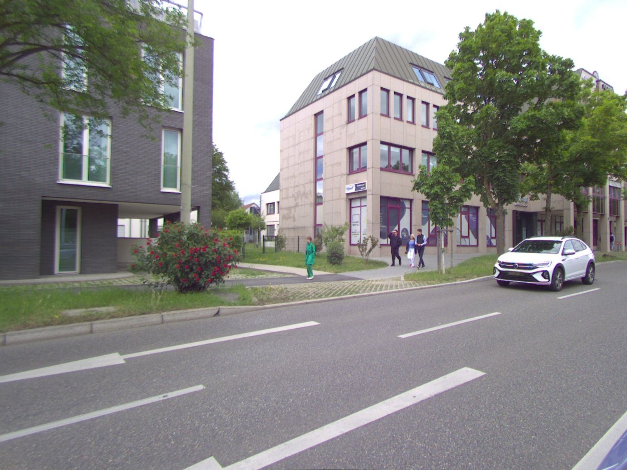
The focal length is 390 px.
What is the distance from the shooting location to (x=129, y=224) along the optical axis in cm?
3960

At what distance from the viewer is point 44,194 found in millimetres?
14674

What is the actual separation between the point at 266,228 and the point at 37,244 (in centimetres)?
4698

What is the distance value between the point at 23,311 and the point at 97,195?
405 inches

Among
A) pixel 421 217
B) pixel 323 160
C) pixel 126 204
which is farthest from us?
pixel 323 160

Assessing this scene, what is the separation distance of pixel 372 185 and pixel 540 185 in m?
10.1

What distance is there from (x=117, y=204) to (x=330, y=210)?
13.7 metres

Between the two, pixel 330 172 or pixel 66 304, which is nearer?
pixel 66 304

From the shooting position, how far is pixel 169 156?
1741cm

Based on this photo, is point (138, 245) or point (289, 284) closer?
point (138, 245)

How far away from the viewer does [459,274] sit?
1327 cm

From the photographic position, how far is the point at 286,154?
107ft

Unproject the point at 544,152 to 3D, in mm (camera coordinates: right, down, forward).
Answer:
(11689, -3989, 19060)

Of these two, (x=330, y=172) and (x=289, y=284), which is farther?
(x=330, y=172)

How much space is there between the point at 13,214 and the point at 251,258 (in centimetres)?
1304

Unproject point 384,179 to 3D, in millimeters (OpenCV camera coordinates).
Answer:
(4398, -3335, 23886)

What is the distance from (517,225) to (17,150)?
32.3 meters

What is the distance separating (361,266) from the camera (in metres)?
17.7

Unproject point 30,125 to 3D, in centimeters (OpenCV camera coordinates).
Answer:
(-1013, -379, 1445)

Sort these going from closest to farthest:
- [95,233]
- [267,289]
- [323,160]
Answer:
[267,289] → [95,233] → [323,160]

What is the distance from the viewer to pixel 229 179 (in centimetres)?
6291

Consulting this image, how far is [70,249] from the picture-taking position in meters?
16.5

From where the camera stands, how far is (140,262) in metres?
8.12
